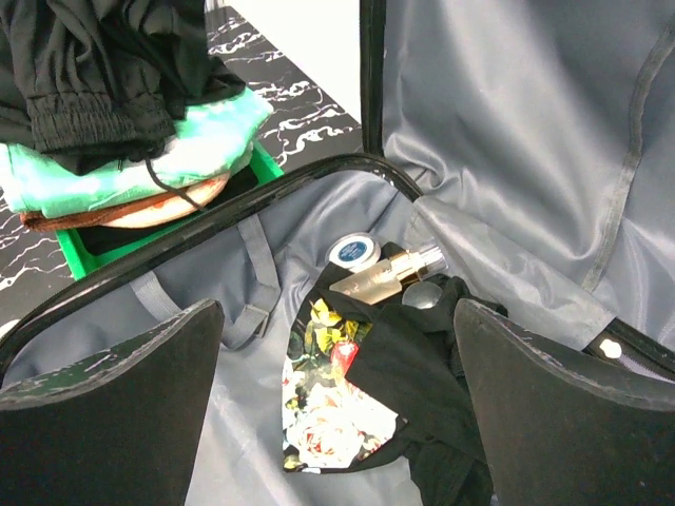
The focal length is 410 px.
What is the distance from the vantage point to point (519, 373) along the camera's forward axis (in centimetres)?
9.6

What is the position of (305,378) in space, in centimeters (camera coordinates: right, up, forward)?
(-3.5, -11.8, 39.9)

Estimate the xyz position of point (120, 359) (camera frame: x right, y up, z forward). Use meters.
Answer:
(-0.049, -0.023, 0.091)

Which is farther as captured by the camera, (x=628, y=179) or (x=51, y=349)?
(x=628, y=179)

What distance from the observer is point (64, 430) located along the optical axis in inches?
2.57

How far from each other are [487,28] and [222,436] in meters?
0.436

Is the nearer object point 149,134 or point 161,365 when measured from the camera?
point 161,365

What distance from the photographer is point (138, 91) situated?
0.412 m

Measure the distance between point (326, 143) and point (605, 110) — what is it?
14.60 inches

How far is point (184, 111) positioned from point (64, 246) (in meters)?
0.186

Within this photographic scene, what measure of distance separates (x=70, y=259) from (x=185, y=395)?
37.4 cm

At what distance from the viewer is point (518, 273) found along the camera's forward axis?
382mm

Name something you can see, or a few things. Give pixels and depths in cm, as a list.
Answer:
- black garment [432, 364]: 35.0 cm
- perfume bottle [385, 276]: 41.6 cm
- small blue tin [353, 250]: 46.7 cm
- floral cloth [338, 422]: 37.7 cm

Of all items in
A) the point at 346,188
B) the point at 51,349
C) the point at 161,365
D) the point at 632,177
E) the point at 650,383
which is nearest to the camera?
the point at 650,383

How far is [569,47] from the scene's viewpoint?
1.097 ft

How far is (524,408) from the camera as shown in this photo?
9.3 cm

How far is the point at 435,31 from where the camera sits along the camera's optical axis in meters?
0.384

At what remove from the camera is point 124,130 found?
39.0cm
